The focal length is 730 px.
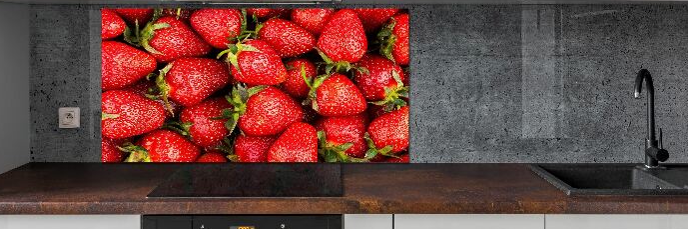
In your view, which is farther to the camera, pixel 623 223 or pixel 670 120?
pixel 670 120

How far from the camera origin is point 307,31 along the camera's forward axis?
228 centimetres

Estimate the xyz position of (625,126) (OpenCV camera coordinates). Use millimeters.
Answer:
(894, 38, 2324)

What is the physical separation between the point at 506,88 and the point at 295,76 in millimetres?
672

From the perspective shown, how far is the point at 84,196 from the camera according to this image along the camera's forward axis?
177 centimetres

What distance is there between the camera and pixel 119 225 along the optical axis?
1.73 metres

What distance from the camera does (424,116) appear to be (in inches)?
91.7

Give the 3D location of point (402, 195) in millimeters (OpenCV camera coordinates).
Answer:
(143, 196, 1777)

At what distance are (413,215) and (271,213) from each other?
34cm

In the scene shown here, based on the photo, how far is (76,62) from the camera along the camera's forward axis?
7.57 ft

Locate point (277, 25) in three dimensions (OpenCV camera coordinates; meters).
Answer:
(-0.21, -0.28, 2.27)

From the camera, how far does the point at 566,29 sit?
230cm

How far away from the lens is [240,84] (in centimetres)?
229

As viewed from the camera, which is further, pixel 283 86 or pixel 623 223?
pixel 283 86

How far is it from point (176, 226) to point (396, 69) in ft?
2.97

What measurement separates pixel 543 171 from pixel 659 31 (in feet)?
2.11

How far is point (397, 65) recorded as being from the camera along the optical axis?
2.31m

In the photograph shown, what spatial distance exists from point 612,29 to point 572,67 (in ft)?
0.56

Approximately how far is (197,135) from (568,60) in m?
1.20

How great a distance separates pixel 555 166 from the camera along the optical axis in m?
2.27

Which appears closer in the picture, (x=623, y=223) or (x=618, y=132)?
(x=623, y=223)
